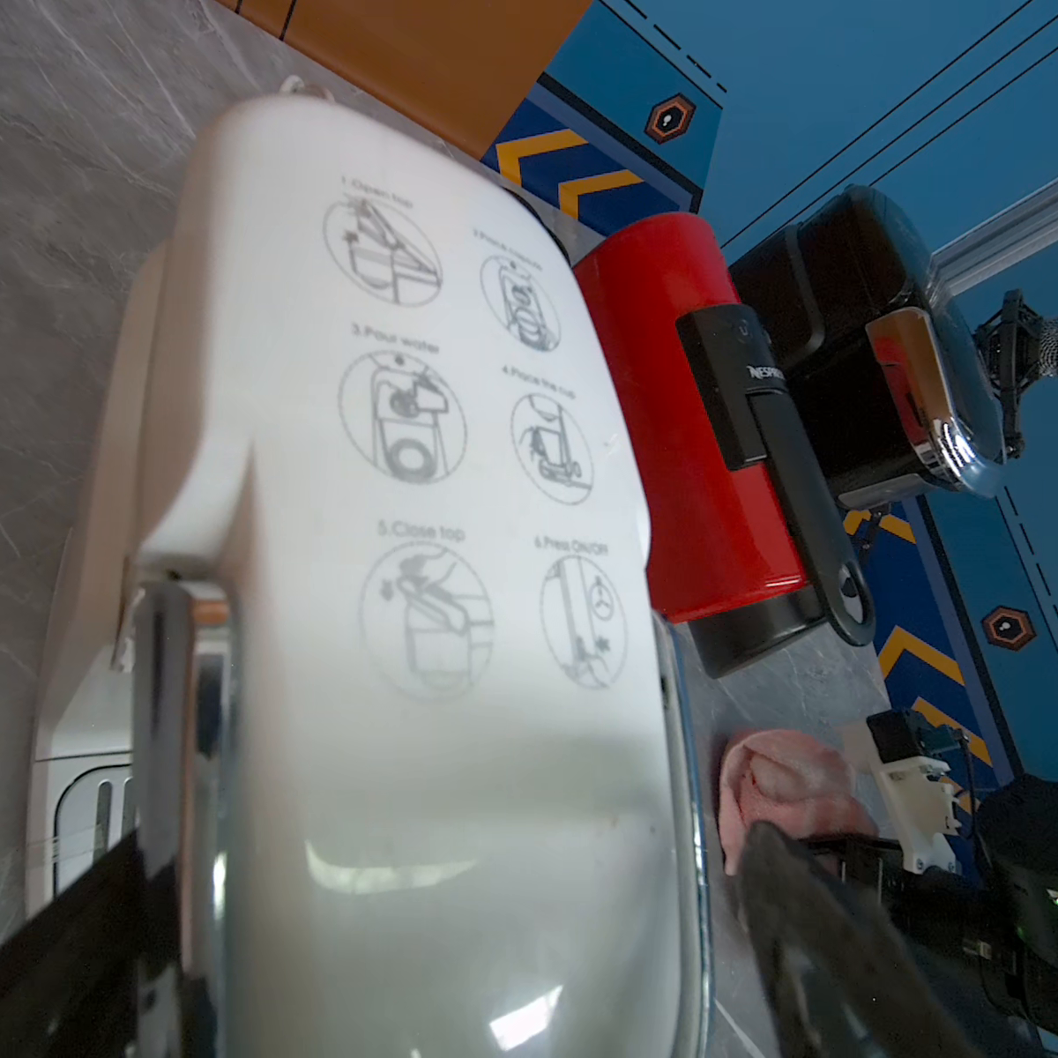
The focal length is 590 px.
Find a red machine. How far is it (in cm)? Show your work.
Pixel: (751, 560)
Endpoints: (624, 229), (778, 644)
Apparent span = √((778 − 624)² + (644 − 229)²) = 443 px
Real span ≈ 20.0 cm
Depth = focal length × real span ÷ apparent span = 590 × 20.0 ÷ 443 = 26.6 cm
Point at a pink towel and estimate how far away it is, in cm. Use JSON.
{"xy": [786, 780], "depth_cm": 45.1}
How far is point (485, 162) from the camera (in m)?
0.599
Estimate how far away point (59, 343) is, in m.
0.297
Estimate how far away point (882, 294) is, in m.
0.350
